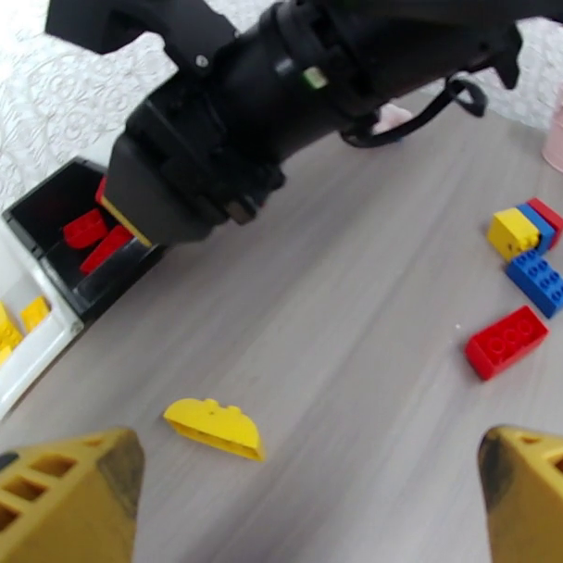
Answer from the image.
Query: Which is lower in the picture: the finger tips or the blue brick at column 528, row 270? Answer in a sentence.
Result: In the picture, the finger tips appear lower than the blue brick at column 528, row 270.
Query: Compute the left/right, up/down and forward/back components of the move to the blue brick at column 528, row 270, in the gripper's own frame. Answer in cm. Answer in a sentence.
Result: In the end effector's own frame, reaching the blue brick at column 528, row 270 takes a move of 19.5 cm right, 5.3 cm down and 20.3 cm forward.
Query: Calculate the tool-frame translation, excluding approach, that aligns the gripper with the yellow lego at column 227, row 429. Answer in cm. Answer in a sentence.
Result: To center the yellow lego at column 227, row 429 on the tool axis, the gripper moves 4.7 cm left and 9.8 cm down.
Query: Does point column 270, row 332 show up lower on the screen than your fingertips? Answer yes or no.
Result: No.
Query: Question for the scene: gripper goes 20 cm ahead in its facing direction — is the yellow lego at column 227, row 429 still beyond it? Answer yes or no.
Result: no
